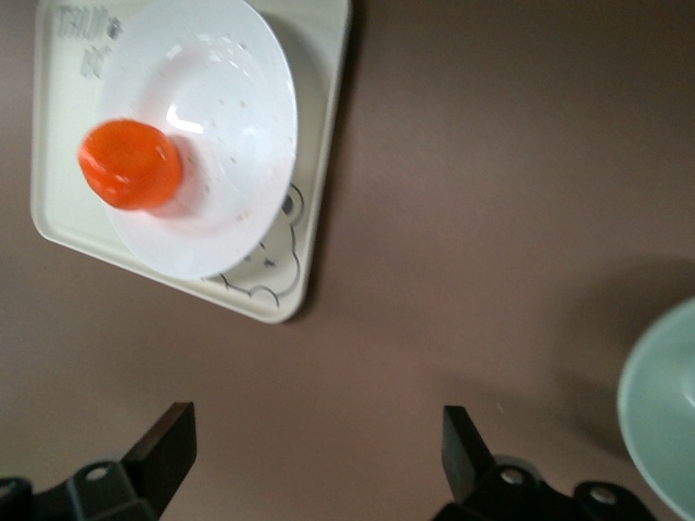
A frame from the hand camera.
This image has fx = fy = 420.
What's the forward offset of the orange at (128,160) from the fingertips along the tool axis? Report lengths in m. 0.183m
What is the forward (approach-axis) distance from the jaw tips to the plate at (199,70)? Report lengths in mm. 210mm
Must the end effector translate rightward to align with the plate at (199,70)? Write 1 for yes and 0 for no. 0
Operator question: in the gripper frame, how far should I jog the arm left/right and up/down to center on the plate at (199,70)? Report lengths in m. 0.113m to the left / 0.197m up
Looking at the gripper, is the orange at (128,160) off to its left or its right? Left
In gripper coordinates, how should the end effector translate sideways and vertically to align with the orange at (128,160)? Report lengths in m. 0.163m to the left / 0.120m up
